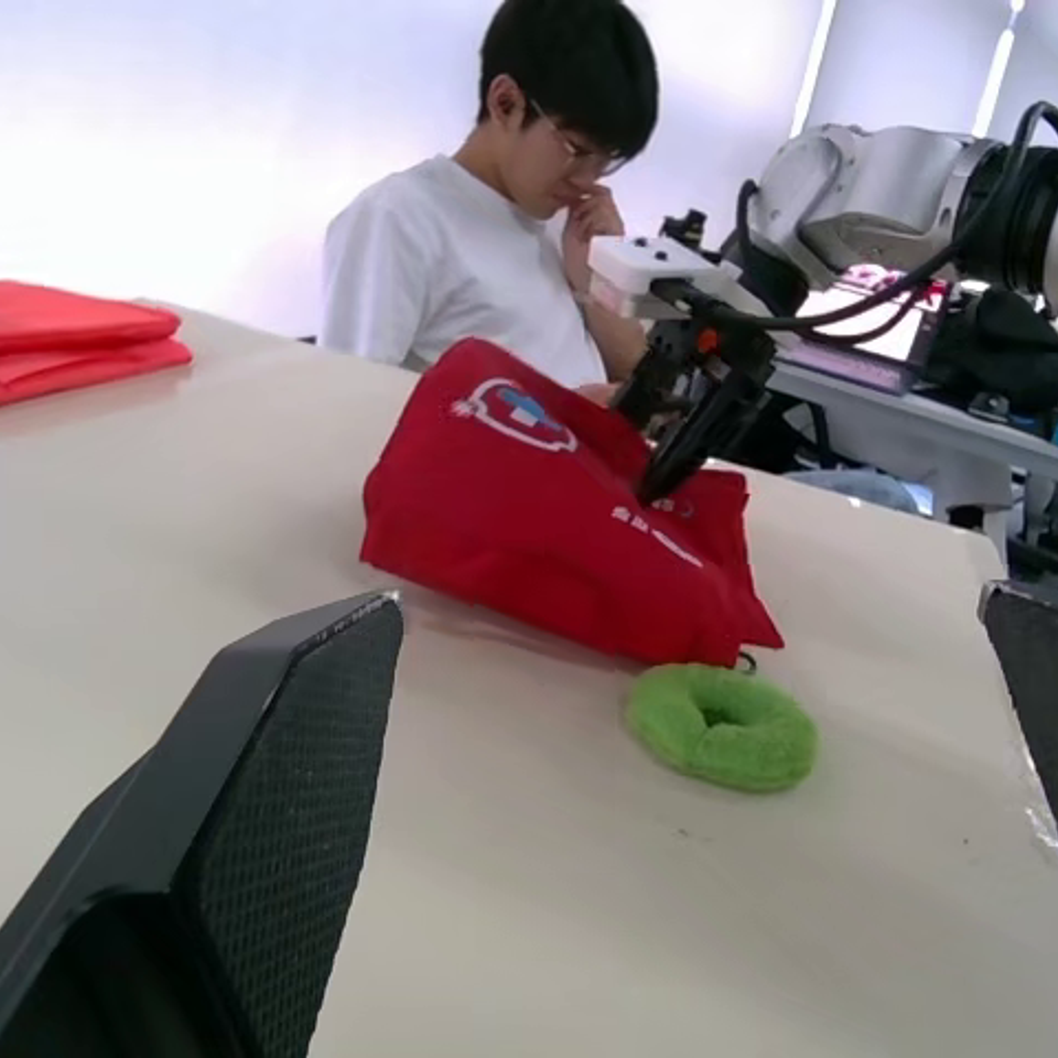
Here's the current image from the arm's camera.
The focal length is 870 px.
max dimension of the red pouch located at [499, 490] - 18.1 cm.
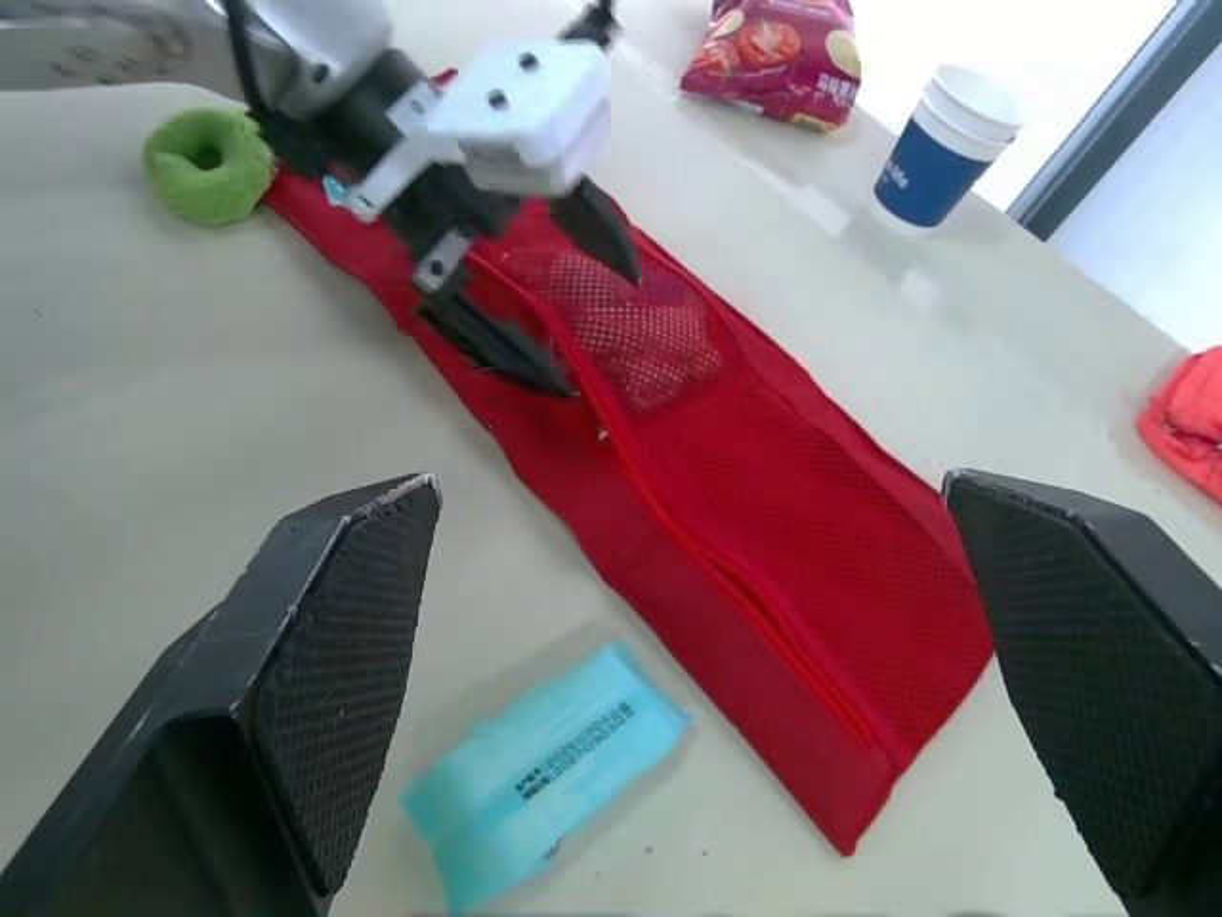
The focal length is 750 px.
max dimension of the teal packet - 9.4 cm.
